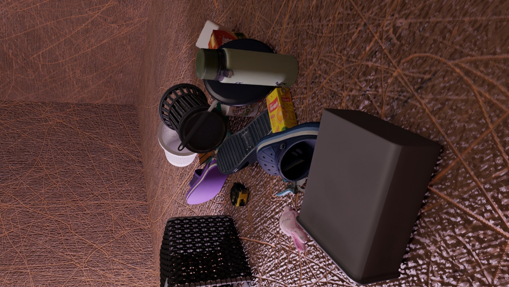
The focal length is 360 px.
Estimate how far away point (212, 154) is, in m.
1.331
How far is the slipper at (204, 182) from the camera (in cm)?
132.0
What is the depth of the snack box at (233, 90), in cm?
104.1
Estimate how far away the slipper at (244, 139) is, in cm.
100.3
